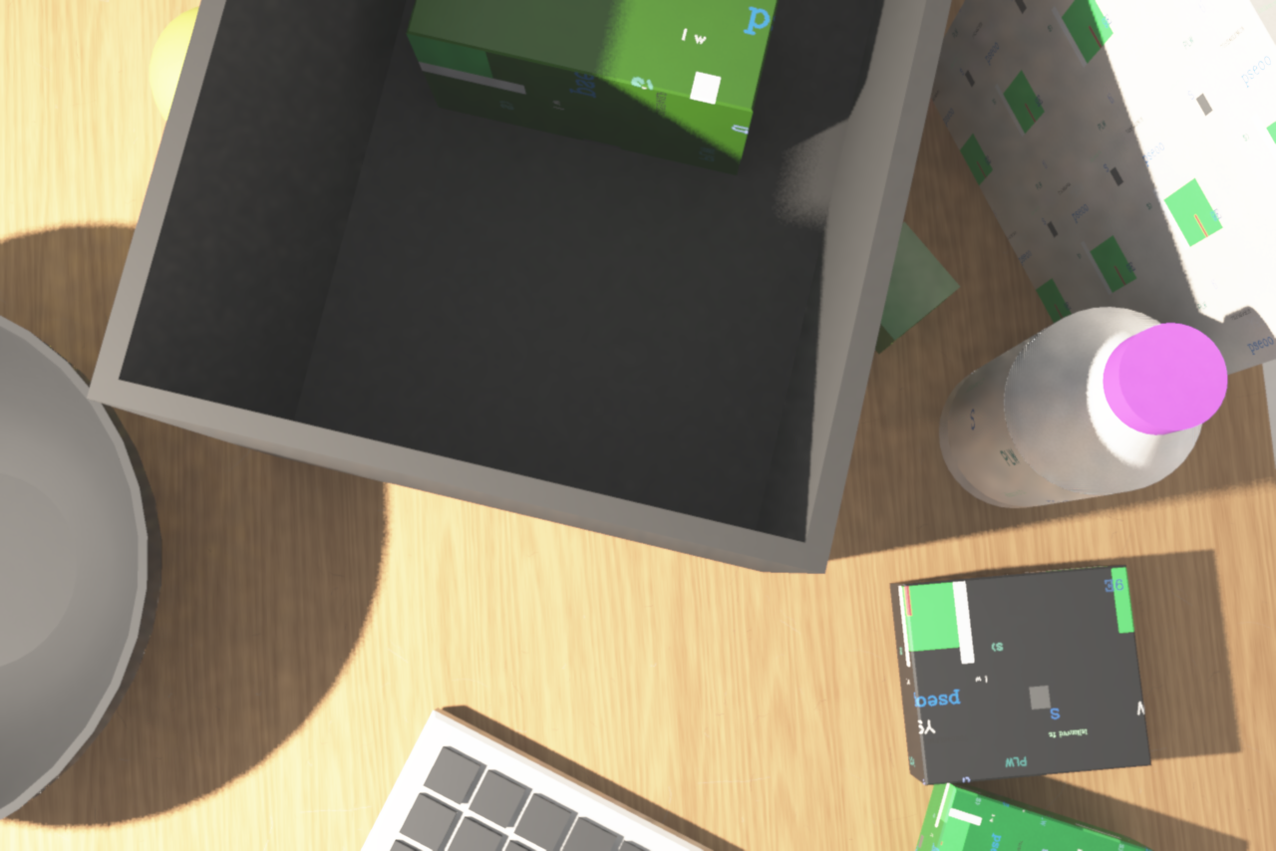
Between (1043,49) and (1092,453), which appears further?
(1043,49)

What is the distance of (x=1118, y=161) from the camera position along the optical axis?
40.6 cm

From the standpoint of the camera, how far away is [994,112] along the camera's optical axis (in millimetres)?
475

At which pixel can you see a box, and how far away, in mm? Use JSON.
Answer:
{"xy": [1019, 675], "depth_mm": 473}

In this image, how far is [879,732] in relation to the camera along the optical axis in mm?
499

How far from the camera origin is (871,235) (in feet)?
1.15

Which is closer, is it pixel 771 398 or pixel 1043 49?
pixel 1043 49

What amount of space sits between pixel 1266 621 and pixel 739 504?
210 millimetres

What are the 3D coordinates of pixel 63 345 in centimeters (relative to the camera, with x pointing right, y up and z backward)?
(-22.9, 3.2, -51.6)

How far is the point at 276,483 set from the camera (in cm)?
51.0

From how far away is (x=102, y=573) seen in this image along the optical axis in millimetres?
498

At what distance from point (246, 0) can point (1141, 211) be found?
278mm

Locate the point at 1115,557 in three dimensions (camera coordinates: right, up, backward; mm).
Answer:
(187, -52, -506)

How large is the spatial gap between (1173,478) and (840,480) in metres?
0.23

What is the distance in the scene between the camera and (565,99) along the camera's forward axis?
0.48m

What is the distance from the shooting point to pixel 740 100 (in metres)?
0.45

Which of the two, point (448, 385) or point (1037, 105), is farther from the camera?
point (448, 385)

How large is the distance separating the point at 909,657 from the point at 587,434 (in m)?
0.15
